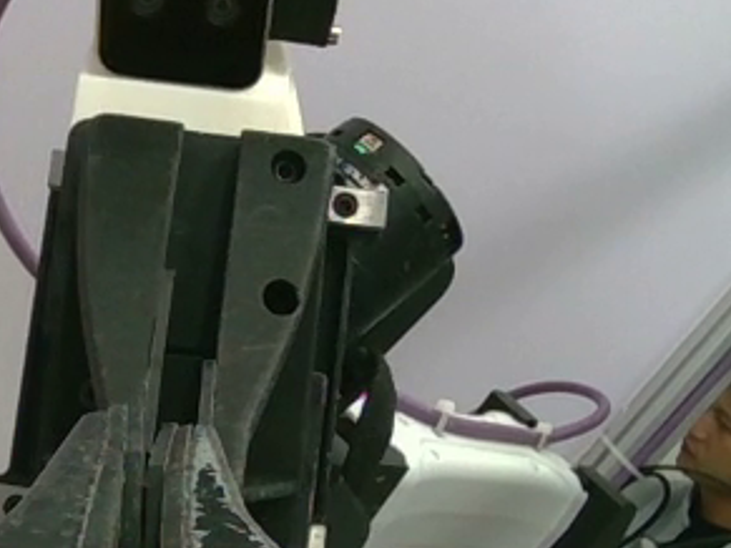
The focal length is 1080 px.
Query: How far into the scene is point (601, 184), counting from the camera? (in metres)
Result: 0.784 m
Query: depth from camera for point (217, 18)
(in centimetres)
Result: 26.1 cm
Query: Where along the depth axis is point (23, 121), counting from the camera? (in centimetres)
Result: 69.6 cm
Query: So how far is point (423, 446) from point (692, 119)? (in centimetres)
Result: 42.2 cm
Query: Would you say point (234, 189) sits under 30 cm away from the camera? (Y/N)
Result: Y
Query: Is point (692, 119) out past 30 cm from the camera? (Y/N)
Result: Y
